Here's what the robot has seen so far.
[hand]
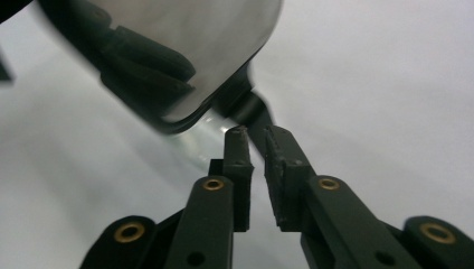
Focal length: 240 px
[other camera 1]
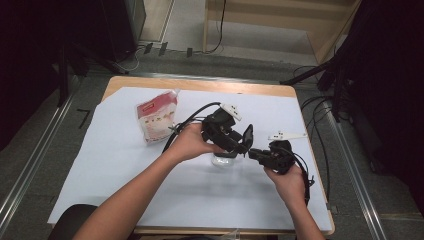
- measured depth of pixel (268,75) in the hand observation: 9 inches.
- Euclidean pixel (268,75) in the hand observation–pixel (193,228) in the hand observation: 7 inches.
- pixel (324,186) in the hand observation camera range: 3 inches.
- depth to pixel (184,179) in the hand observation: 7 inches.
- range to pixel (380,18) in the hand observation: 8 inches.
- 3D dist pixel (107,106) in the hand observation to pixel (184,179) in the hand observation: 5 inches.
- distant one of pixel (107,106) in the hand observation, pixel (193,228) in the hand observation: Pixel (107,106) in the hand observation.
